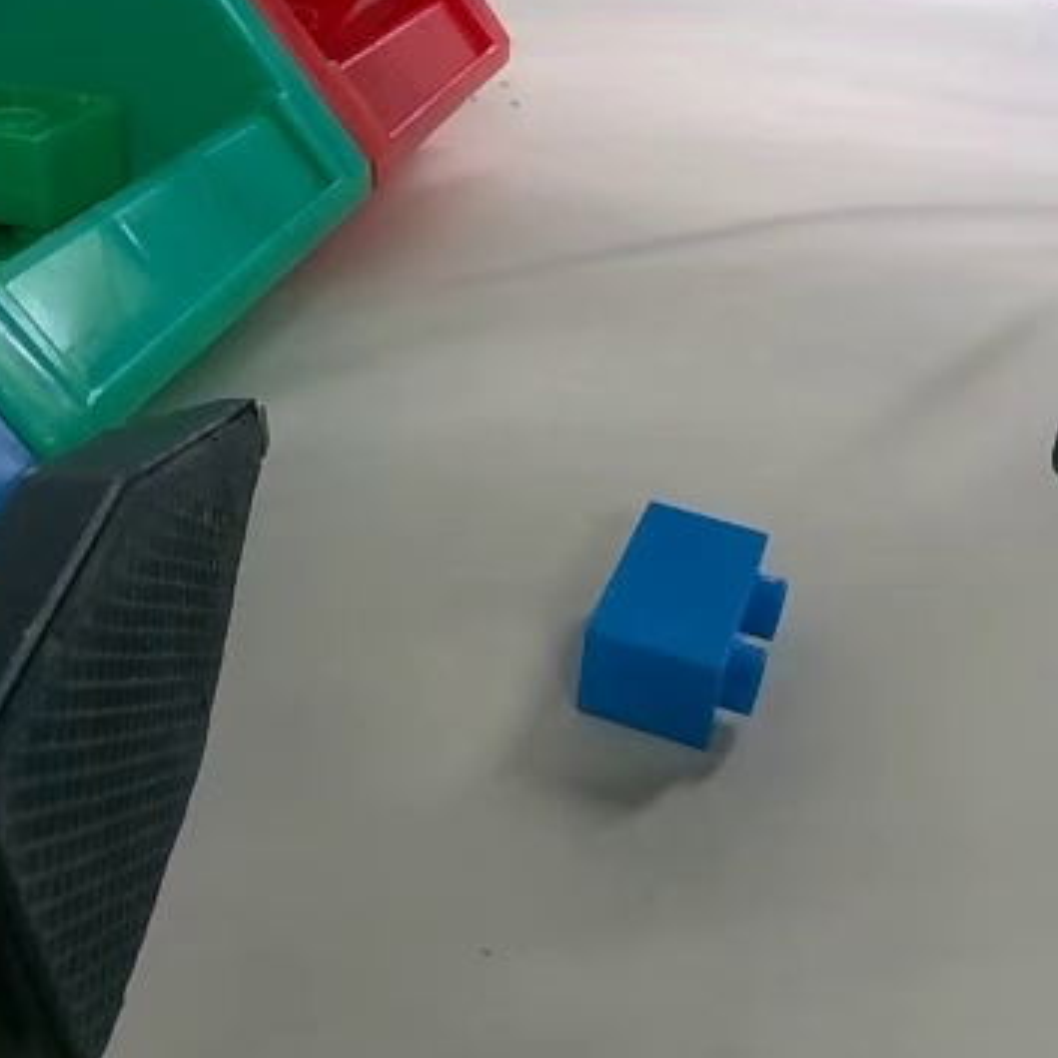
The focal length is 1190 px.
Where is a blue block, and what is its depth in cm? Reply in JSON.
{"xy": [672, 660], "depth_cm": 15.3}
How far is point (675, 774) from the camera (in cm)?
15.3
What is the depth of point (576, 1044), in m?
0.119
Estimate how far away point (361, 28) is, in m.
0.287
